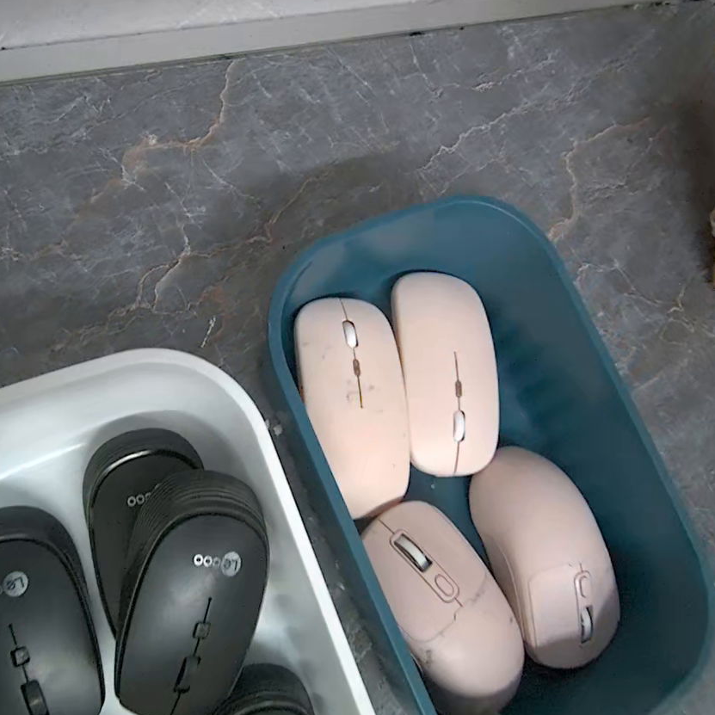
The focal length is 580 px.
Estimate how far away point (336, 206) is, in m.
0.347
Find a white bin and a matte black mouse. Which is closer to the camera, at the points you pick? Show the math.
White bin: at (6, 448), depth ≈ 25.1 cm
Matte black mouse: at (195, 567), depth ≈ 22.7 cm
Depths: 22.7 < 25.1
Closer: matte black mouse
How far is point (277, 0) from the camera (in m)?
0.373
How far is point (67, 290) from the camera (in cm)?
29.9
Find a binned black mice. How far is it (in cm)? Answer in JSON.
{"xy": [144, 456], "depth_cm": 25.9}
